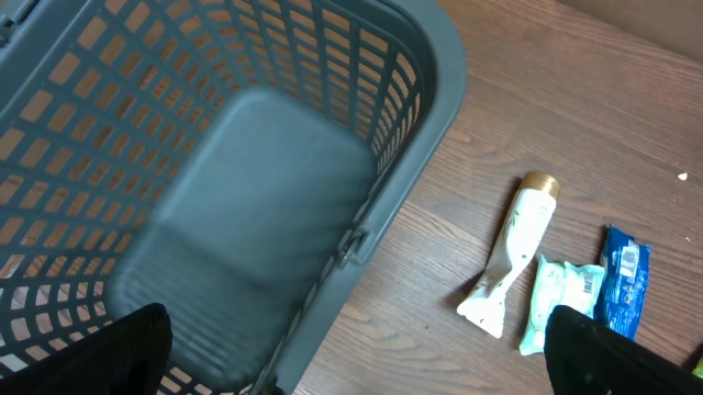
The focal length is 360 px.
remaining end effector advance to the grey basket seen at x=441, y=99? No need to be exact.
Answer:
Around 5 inches.
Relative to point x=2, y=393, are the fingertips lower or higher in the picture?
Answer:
Higher.
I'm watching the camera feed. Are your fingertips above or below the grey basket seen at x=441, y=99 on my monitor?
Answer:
Below.
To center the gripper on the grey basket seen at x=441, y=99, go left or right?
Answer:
Right.
